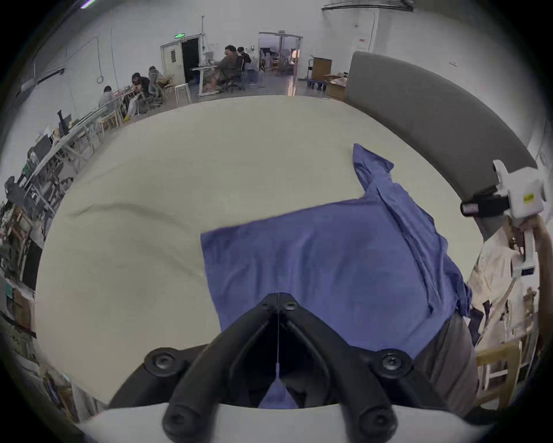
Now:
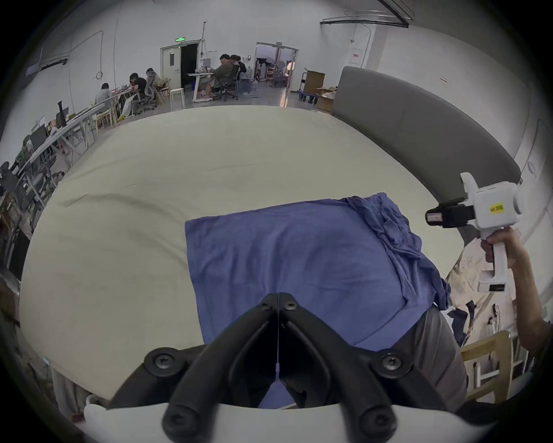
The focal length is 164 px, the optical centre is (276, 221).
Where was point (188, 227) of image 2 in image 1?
[204, 240]
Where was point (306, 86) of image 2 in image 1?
[314, 74]
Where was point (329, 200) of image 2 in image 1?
[354, 200]
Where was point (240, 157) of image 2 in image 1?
[255, 154]
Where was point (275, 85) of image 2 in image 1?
[281, 74]
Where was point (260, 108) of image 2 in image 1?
[269, 98]
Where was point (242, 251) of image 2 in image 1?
[266, 265]
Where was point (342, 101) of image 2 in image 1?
[354, 88]
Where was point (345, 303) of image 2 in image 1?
[374, 316]
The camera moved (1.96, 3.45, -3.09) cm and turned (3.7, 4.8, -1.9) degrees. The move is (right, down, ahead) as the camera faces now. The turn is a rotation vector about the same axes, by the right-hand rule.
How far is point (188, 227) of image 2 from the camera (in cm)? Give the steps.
Same point in image 1: (204, 240)
Lens distortion: too large to triangulate
Estimated depth ≈ 29.8 cm
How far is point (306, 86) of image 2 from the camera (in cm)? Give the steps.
Same point in image 1: (314, 74)
Lens distortion: too large to triangulate
Estimated depth ≈ 406.5 cm
